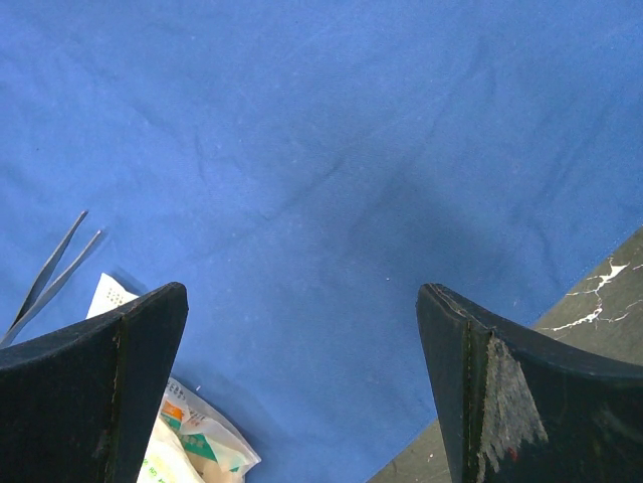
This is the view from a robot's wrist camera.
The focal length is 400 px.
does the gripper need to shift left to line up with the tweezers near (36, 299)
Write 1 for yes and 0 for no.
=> 1
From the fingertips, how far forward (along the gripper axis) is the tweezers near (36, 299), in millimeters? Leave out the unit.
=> 78
